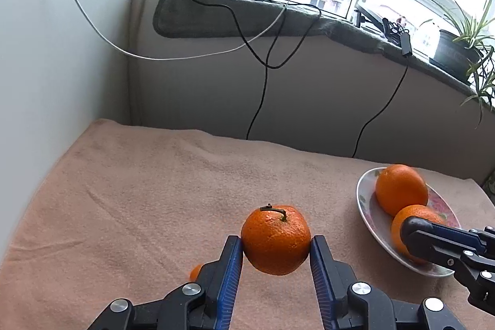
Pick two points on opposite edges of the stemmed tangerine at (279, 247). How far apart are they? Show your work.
Real size ≈ 3.5 cm
Opposite edges: (263, 206), (289, 273)
Size in pixels = sqrt((289 - 263)^2 + (273 - 206)^2) = 72 px
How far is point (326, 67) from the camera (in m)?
0.417
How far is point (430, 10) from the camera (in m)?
0.928
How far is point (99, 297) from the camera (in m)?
0.144
